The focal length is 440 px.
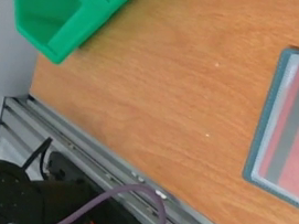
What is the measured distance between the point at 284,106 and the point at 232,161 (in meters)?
0.07

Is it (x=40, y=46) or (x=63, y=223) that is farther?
(x=40, y=46)

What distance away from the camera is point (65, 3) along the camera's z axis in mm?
586

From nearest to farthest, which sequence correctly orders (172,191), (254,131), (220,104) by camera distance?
(254,131), (220,104), (172,191)

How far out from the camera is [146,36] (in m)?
0.46

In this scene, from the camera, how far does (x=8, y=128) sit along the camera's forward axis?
72.4cm

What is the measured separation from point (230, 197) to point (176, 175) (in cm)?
6.7

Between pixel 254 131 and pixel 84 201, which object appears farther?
pixel 84 201

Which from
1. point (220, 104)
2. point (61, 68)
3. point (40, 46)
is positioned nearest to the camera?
point (220, 104)

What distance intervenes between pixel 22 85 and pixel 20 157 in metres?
0.14

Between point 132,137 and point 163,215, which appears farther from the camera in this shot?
point 132,137

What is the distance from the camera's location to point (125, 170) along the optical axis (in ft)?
1.53

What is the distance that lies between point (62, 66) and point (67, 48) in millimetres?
85

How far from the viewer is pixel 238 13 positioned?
362 millimetres

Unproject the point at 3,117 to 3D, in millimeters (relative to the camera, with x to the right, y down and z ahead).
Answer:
(-247, 10, 742)

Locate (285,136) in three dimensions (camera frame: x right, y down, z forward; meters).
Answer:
(0.094, 0.017, 0.297)

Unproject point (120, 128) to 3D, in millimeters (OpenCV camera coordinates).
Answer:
(-31, 19, 477)

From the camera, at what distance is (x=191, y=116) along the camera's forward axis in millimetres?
393

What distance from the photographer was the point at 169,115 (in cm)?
41.6

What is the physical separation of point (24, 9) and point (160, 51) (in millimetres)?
207

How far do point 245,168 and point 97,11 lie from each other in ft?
0.78

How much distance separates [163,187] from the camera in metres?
0.41

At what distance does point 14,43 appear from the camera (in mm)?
722
